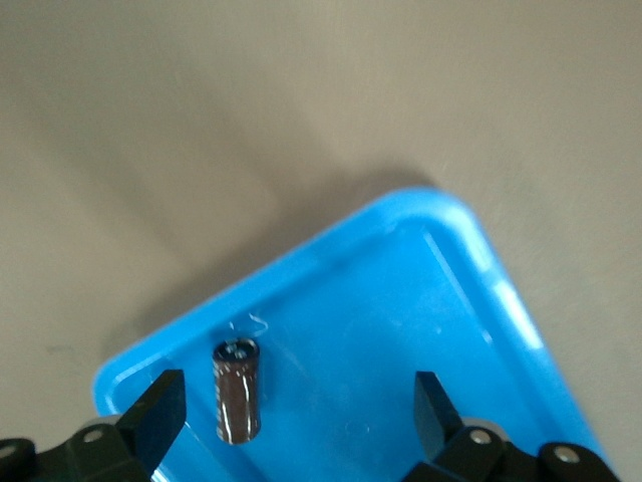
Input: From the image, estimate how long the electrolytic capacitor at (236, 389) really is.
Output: 7.0 cm
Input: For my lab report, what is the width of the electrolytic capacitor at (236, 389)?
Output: 2.6 cm
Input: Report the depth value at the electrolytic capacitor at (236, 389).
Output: 23.8 cm
